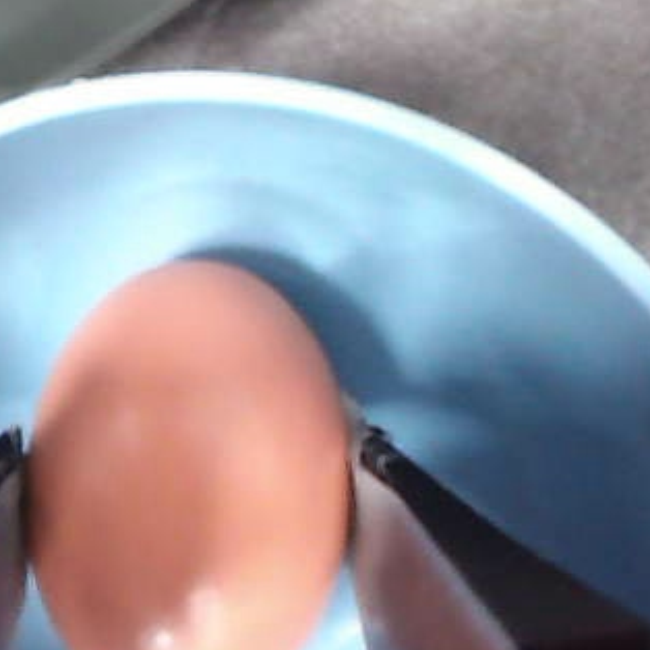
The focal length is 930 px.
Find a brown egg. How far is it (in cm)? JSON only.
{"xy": [189, 446], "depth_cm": 11.2}
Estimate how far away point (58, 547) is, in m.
0.115
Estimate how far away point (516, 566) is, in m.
0.093
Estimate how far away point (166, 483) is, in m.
0.111
